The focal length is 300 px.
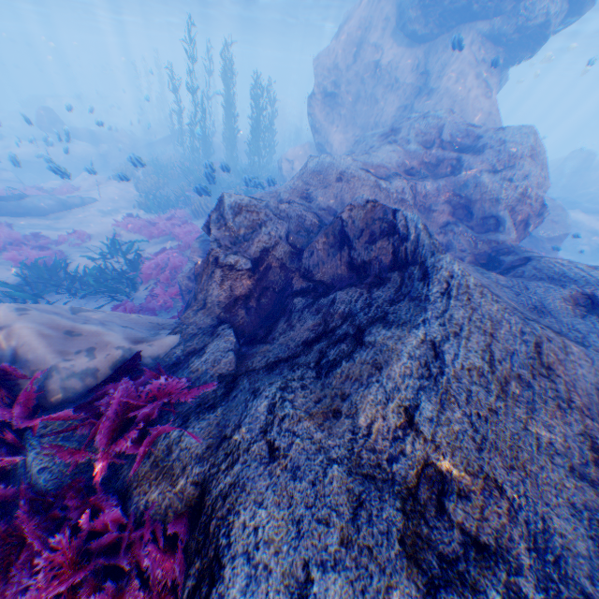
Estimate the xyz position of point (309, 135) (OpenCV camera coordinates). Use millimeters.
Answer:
(1384, -23137, 42188)

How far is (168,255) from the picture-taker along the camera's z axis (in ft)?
34.1

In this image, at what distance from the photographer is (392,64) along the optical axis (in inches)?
576

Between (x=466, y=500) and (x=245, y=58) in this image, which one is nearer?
(x=466, y=500)

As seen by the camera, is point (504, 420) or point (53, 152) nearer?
point (504, 420)

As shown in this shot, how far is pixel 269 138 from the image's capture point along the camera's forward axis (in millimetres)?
23766

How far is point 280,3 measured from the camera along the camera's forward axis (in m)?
27.5

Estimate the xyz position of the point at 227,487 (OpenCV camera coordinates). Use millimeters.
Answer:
(-558, 1464, 2336)

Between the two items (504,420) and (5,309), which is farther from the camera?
(5,309)

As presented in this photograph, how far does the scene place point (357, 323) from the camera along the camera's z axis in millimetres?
3818

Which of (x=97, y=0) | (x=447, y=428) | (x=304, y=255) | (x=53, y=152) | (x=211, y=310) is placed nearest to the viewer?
(x=447, y=428)

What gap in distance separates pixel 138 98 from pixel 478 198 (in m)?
65.1

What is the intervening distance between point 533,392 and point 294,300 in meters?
3.31

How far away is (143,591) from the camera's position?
2.17 meters

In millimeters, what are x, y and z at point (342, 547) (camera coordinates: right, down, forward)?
(280, 1628, 1970)

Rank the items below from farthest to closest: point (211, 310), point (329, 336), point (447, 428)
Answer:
point (211, 310) → point (329, 336) → point (447, 428)

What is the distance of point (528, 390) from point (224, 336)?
351cm

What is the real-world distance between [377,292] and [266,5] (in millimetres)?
37151

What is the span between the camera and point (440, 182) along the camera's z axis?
8422 mm

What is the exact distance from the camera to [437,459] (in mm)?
2465

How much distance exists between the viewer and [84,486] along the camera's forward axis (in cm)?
248

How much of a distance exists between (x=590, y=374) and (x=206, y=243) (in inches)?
355

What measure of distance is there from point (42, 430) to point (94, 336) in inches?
52.6
